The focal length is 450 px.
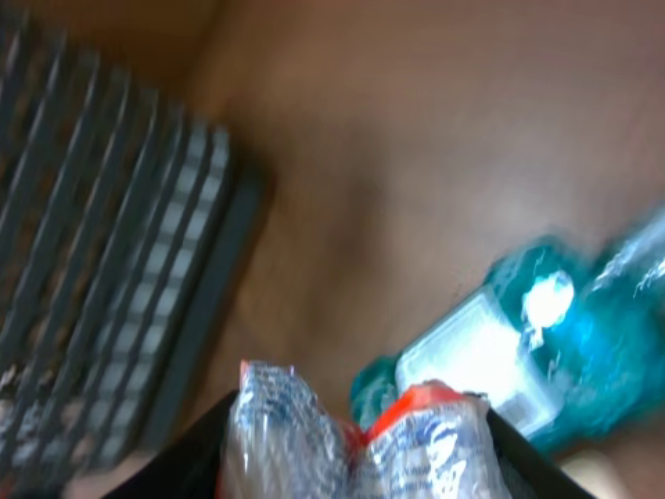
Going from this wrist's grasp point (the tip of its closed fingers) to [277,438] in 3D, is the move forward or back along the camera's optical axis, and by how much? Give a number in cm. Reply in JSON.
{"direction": "back", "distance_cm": 2.1}

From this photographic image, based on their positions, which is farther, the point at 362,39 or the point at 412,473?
the point at 362,39

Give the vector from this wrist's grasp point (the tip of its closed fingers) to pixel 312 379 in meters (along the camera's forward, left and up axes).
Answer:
(0.211, 0.018, -0.053)

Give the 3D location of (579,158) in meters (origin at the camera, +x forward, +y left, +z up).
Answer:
(0.201, -0.114, 0.042)

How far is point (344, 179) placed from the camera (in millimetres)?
331

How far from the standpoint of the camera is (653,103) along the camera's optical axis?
0.596 feet

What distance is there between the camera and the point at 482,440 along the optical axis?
7.1 centimetres

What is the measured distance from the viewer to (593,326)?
0.492 ft

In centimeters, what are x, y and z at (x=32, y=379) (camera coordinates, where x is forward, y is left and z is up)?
(34.2, 22.1, -9.6)

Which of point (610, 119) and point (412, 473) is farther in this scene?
point (610, 119)

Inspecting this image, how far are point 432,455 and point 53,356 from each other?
36.1 cm

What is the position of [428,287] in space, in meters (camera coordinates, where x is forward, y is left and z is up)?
(0.249, -0.054, -0.021)

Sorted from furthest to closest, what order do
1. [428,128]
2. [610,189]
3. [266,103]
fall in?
[266,103], [428,128], [610,189]

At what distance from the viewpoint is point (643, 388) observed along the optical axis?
14.6cm

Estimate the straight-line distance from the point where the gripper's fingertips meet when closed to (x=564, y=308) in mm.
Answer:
101

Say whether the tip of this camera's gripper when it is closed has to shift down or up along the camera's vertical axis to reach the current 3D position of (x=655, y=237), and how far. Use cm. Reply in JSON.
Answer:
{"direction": "up", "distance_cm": 3.8}

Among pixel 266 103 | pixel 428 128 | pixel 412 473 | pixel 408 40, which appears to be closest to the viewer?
pixel 412 473

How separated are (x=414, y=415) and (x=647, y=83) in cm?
19.2

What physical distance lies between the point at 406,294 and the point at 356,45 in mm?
217

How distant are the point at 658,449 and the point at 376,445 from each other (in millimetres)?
140

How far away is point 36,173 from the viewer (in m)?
0.307

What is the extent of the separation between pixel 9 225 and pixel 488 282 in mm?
305

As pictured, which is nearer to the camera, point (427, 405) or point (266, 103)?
point (427, 405)

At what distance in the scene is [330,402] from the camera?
286 millimetres

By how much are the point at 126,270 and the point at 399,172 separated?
0.750ft

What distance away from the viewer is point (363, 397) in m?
0.220

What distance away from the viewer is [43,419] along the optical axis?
0.356 m
